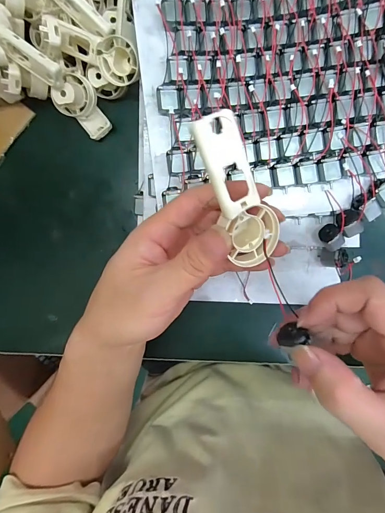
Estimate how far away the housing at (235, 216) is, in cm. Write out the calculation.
Edge pixels: (215, 112), (260, 264)
True span: about 9.2 cm
Span in pixels = sqrt((260 - 215)^2 + (264 - 112)^2) = 159 px
Focal length: about 300 px
Depth = focal length * true span / span in pixels = 300 * 9.2 / 159 = 17.4 cm
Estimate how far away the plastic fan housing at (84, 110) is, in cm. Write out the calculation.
Edge pixels: (64, 76), (111, 128)
True span: about 6.9 cm
Span in pixels = sqrt((111 - 64)^2 + (128 - 76)^2) = 70 px
Depth = focal length * true span / span in pixels = 300 * 6.9 / 70 = 29.6 cm
